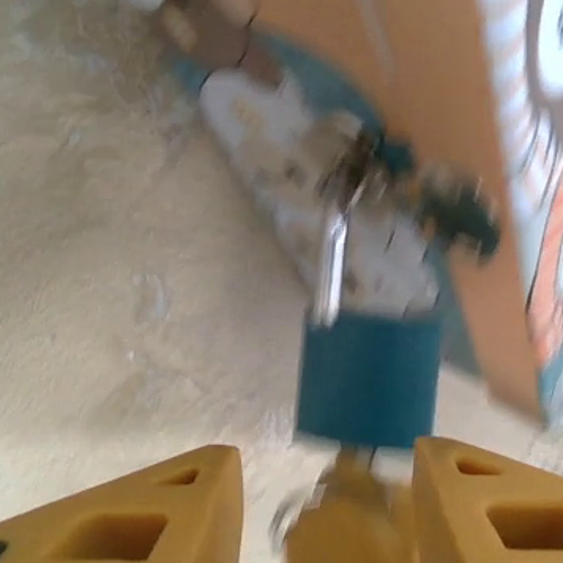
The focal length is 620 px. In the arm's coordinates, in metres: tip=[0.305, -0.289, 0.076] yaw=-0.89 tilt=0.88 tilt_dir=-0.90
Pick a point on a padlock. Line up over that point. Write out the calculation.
Padlock: pixel (363, 376)
Going straight down, the gripper lands at: (104, 329)
Gap right in the image ≈ 0.016 m
Gap up in the image ≈ 0.007 m (measured in the arm's xy plane; from this camera angle, the point appears below the landing spot)
Image right, in the arm's axes = (cos(yaw), sin(yaw)) = (cos(-0.89), sin(-0.89)) = (0.629, -0.777)
Image up, in the arm's axes = (-sin(yaw), cos(yaw)) = (0.777, 0.629)
Move = gap right × image right + gap up × image up = 0.016 × (0.629, -0.777) + 0.007 × (0.777, 0.629) = (0.016, -0.008) m
Goal = tip + move = (0.305, -0.289) + (0.016, -0.008) = (0.321, -0.297) m
Length of the move = √(0.016² + (-0.008)²) = 0.018 m
Lined up before moving (within 0.02 m)? 0.018 < 0.02, so yes
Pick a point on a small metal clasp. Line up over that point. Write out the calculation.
Small metal clasp: pixel (333, 259)
Going straight down, the gripper lands at: (104, 329)
Gap right in the image ≈ 0.020 m
Gap up in the image ≈ 0.023 m
Image right, in the arm's axes = (cos(yaw), sin(yaw)) = (cos(-0.89), sin(-0.89)) = (0.629, -0.777)
Image up, in the arm's axes = (-sin(yaw), cos(yaw)) = (0.777, 0.629)
Move = gap right × image right + gap up × image up = 0.020 × (0.629, -0.777) + 0.023 × (0.777, 0.629) = (0.030, -0.001) m
Goal = tip + move = (0.305, -0.289) + (0.030, -0.001) = (0.335, -0.290) m
Length of the move = √(0.030² + (-0.001)²) = 0.030 m
Lined up before moving (within 0.02 m)? 0.030 ≥ 0.02, so no
